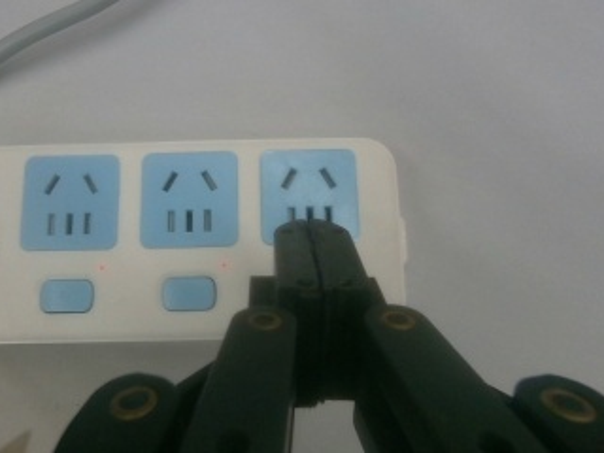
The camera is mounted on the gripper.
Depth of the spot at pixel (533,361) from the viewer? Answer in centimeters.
17.4 cm.
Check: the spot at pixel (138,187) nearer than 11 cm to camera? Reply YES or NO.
NO.
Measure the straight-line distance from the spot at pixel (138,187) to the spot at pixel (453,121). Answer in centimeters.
13.7 cm.
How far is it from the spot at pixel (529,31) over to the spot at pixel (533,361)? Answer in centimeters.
14.8 cm.
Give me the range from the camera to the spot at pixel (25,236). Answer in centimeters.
13.5 cm.
